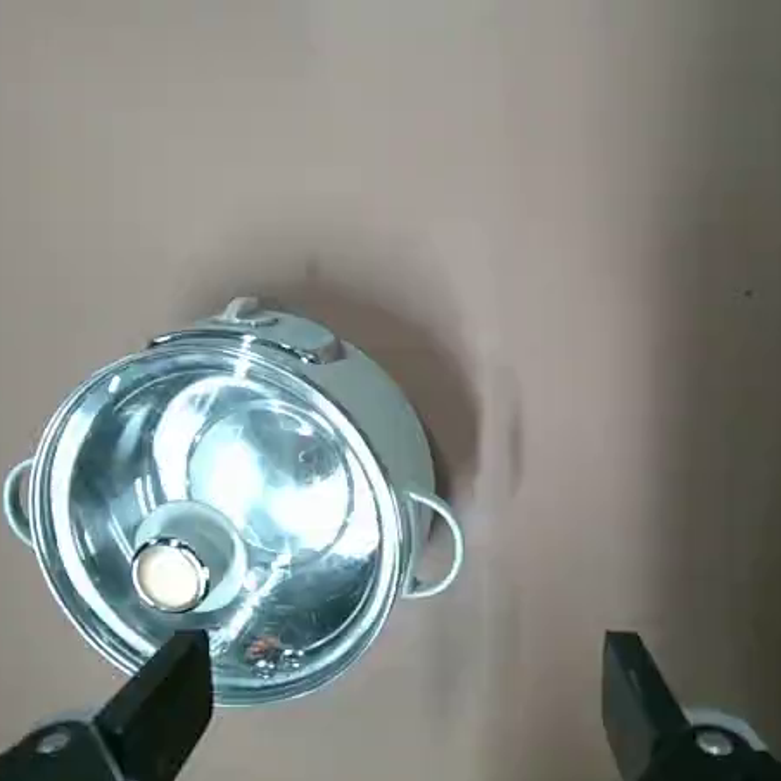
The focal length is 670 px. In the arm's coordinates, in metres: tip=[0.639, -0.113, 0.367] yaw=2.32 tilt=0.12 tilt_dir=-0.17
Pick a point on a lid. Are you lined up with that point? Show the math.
Lid: at (230, 552)
Going straight down, the gripper lands at: (492, 393)
Error right in the picture ≈ -0.144 m
Error up in the picture ≈ -0.070 m
Picture right, in the arm's axes = (cos(yaw), sin(yaw)) = (cos(2.32), sin(2.32)) = (-0.681, 0.732)
Picture up, in the arm's axes = (-sin(yaw), cos(yaw)) = (-0.732, -0.681)
Move = error right × picture right + error up × picture up = -0.144 × (-0.681, 0.732) + (-0.070) × (-0.732, -0.681) = (0.149, -0.058) m
Target = tip + move = (0.639, -0.113) + (0.149, -0.058) = (0.788, -0.171) m
Length of the move = √(0.149² + (-0.058)²) = 0.160 m
Lined up (within 0.02 m)? 0.160 ≥ 0.02, so no
